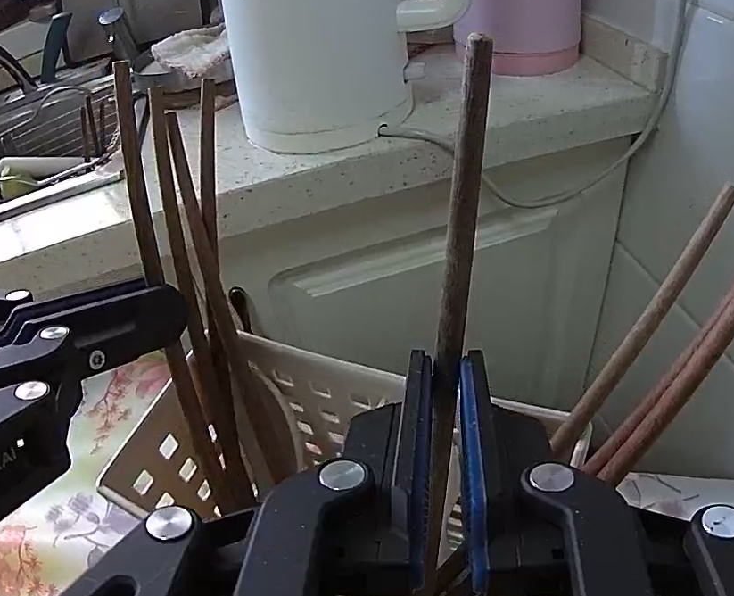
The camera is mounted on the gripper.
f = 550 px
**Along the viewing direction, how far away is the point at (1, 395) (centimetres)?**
It's 9.3 centimetres away.

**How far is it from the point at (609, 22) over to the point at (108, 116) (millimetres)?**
Around 536 millimetres, point to point.

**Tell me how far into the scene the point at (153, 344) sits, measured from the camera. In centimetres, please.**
It's roughly 15.4 centimetres from the lens.

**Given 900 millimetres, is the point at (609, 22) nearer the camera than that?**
yes

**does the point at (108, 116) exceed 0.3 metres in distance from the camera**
yes

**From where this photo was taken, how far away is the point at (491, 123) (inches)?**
16.8 inches from the camera.

